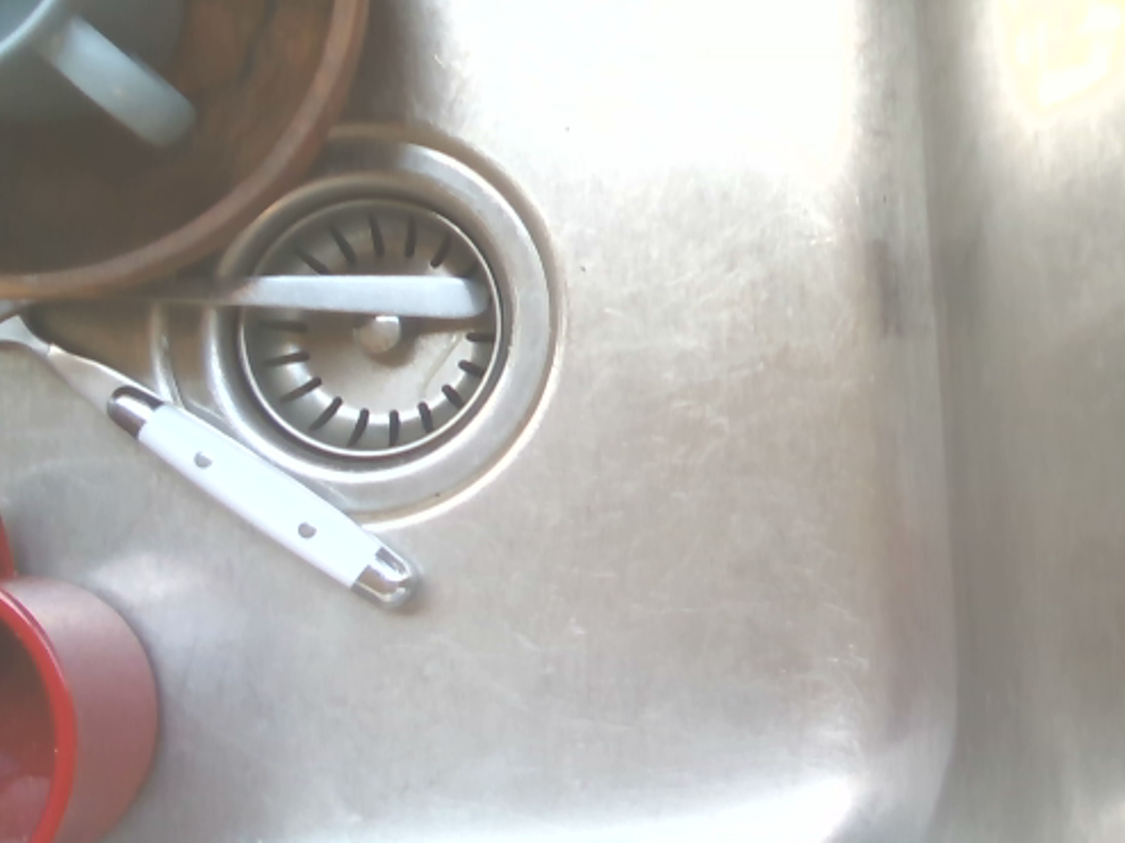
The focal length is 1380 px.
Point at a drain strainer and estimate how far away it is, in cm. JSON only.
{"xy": [374, 388], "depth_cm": 40.5}
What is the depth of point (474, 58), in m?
0.405
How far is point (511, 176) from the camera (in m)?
0.404
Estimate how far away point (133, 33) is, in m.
0.363
